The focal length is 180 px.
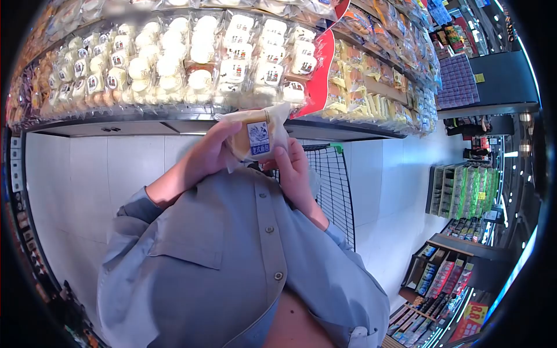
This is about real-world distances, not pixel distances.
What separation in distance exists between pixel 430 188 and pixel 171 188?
142.69 inches

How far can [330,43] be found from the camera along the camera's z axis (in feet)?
1.38

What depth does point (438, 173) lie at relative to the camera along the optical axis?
2143 mm

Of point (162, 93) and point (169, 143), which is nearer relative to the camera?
point (162, 93)

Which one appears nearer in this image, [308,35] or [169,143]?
[308,35]

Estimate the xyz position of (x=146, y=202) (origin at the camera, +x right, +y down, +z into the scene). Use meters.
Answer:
(-0.236, 0.085, 0.259)

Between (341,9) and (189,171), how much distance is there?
55.5cm

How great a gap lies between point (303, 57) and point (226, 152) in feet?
1.14

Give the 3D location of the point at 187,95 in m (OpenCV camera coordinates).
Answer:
(-0.244, -0.170, 0.441)

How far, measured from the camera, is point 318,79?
0.49m

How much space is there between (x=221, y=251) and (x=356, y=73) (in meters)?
0.63

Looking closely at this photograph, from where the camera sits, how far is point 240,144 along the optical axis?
30.0cm

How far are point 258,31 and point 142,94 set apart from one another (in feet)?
1.19

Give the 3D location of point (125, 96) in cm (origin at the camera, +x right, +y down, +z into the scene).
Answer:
(-42.7, -17.2, 35.8)

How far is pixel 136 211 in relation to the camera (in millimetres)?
248

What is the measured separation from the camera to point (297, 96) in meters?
0.50

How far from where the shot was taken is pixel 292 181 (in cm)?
32.0

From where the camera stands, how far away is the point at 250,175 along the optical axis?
361 millimetres

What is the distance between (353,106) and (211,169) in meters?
0.49

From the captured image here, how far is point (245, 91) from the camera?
1.497 feet
